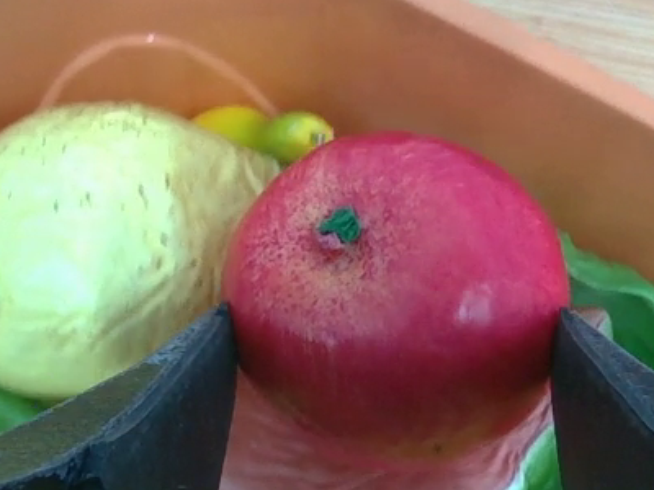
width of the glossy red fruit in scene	6.5 cm
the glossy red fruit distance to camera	12.7 cm
